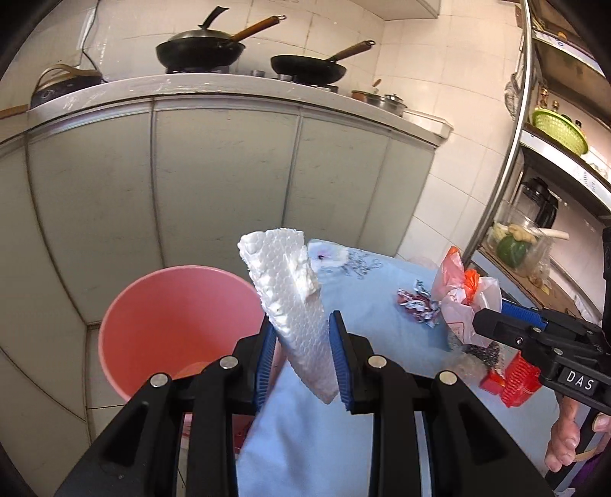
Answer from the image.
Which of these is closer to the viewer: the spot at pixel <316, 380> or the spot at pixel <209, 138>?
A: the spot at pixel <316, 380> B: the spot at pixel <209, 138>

A

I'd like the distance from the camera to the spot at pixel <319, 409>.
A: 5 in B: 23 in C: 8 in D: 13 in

C

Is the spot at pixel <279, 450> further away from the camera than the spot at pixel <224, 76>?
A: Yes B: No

B

